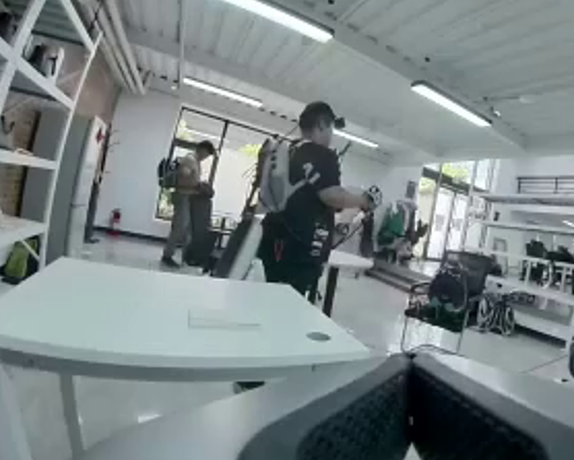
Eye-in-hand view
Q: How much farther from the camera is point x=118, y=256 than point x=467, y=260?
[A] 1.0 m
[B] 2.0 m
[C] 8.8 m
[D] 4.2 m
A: [B]
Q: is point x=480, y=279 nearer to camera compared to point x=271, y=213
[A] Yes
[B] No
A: [B]
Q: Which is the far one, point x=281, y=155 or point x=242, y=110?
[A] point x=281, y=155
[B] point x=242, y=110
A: [B]
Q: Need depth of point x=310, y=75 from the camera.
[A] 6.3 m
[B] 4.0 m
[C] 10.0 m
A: [B]
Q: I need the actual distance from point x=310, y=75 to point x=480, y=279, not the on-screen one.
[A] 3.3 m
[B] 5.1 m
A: [A]
